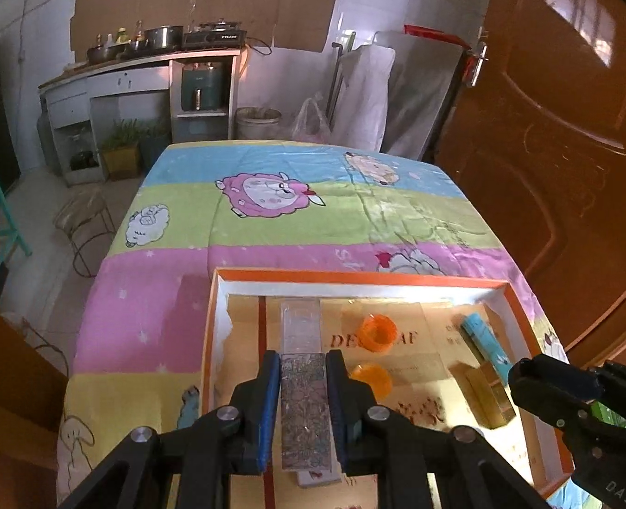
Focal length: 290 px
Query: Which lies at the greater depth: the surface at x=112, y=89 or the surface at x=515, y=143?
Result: surface at x=112, y=89
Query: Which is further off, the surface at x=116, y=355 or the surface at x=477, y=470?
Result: surface at x=116, y=355
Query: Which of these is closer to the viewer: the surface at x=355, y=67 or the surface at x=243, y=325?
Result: surface at x=243, y=325
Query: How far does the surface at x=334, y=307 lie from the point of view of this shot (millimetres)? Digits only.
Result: 237
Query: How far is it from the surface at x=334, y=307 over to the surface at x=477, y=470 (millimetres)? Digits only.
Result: 193
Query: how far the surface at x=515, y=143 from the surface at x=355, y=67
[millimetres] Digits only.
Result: 836
